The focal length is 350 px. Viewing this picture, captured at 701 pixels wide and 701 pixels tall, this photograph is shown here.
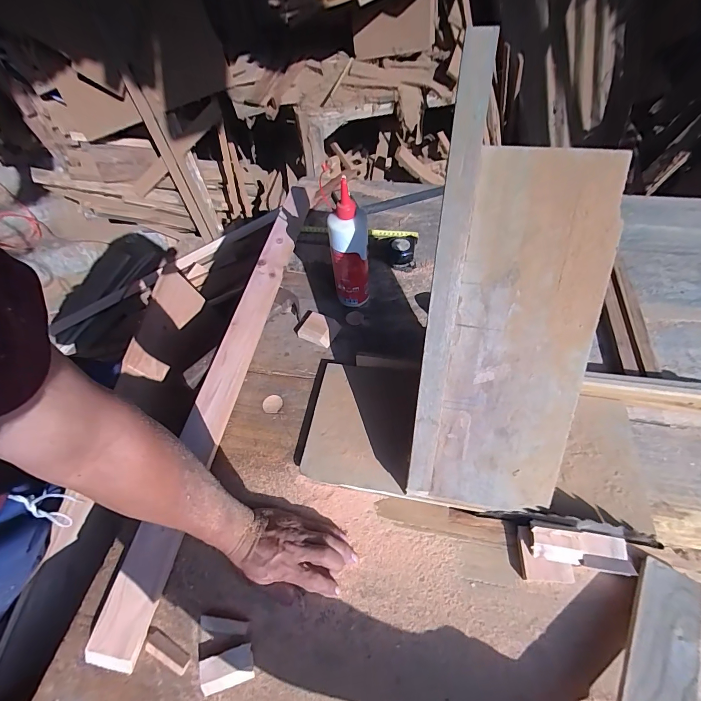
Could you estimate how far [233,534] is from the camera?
42.1 centimetres

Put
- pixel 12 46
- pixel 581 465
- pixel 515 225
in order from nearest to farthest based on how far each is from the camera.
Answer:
1. pixel 515 225
2. pixel 581 465
3. pixel 12 46

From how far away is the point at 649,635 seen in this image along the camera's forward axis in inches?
14.33

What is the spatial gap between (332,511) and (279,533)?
83 millimetres

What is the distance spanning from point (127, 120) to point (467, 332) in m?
2.358

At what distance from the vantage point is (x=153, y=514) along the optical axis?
34.1 cm

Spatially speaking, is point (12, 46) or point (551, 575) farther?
point (12, 46)

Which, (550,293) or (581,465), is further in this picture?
(581,465)

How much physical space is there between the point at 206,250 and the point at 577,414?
1.792 metres

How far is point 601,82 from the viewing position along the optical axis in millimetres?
2047

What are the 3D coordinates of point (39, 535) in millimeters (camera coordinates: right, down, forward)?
(-494, 297, 555)

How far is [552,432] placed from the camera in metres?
0.409

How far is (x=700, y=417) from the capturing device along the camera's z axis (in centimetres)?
53.2

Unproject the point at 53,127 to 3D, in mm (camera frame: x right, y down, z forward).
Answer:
(-1638, -1224, 2024)

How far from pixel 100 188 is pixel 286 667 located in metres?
2.413

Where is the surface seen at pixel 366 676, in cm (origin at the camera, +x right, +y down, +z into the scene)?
(2.0, 37.4, 38.3)

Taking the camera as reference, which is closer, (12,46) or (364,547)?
(364,547)

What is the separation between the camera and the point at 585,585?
0.418 m

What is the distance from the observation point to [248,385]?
0.627m

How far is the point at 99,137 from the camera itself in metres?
2.028

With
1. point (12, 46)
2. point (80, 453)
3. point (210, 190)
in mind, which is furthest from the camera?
point (210, 190)

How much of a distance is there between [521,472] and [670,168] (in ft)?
7.781

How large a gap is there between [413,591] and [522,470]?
20.5 cm
